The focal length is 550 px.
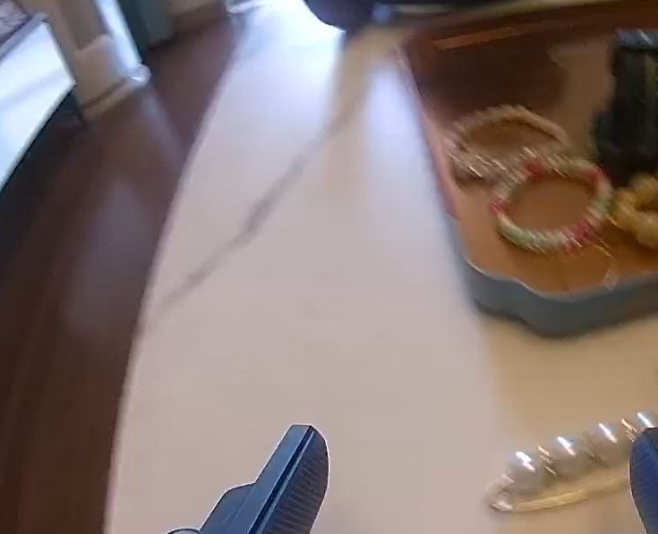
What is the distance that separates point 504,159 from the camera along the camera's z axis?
0.239m

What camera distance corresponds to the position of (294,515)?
9.4 centimetres

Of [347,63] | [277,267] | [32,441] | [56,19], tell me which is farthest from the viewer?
[56,19]

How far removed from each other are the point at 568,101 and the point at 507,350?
6.35 inches

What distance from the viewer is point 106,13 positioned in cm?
153.4

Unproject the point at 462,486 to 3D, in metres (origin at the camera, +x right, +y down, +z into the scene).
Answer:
(0.036, 0.064, 0.148)

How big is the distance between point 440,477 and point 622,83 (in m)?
0.156

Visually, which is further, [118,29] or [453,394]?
[118,29]

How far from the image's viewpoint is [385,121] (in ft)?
0.969

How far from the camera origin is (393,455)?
0.532ft

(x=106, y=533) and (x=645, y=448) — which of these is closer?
(x=645, y=448)

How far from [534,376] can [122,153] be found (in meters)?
1.400

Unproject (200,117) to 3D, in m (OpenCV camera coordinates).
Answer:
(-0.347, -0.382, 1.379)

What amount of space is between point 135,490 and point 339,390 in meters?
0.087

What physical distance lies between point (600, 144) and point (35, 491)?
34.62 inches

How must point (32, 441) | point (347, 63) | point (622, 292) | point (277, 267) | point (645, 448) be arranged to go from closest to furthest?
point (645, 448), point (622, 292), point (277, 267), point (347, 63), point (32, 441)

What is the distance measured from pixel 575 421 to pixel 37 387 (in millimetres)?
965

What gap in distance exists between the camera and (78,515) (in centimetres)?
67.8

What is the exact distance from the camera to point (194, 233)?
0.276 m

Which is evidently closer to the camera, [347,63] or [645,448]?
[645,448]

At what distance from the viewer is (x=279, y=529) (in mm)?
87

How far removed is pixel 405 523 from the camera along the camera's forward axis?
146 millimetres

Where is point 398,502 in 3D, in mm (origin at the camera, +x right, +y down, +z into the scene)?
(18, 69, 151)
